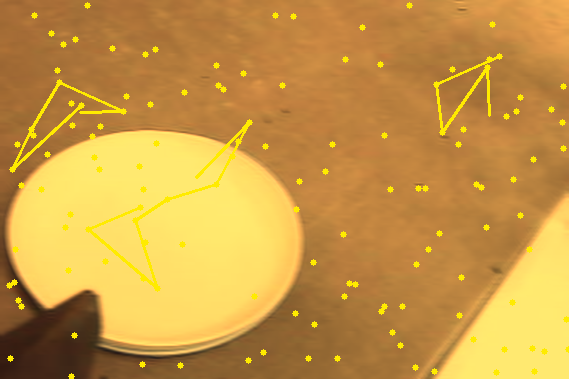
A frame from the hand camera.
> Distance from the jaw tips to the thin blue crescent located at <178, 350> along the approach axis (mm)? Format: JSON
{"answer_mm": 262}
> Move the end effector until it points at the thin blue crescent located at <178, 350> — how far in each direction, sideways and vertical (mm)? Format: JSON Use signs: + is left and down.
{"left_mm": 113, "down_mm": 213}
